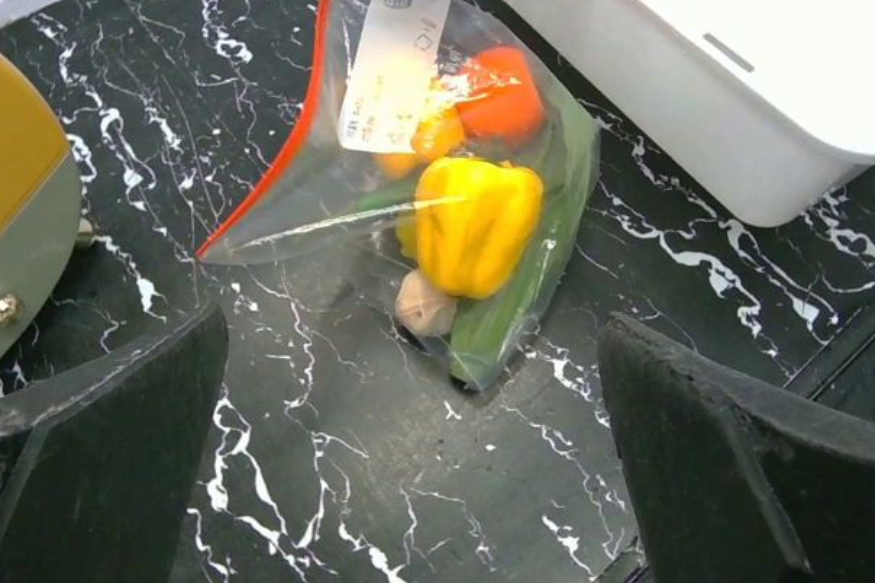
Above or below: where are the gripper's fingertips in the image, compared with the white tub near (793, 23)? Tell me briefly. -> The gripper's fingertips appear below the white tub near (793, 23) in the image.
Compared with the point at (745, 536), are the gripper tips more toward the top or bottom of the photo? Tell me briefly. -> The gripper tips are closer to the top edge than the point at (745, 536).
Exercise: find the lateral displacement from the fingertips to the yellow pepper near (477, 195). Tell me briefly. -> Roughly 0.036 m right.
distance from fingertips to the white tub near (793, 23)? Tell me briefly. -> Around 0.371 m to the white tub.
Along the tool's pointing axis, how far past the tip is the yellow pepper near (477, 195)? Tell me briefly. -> About 0.178 m.
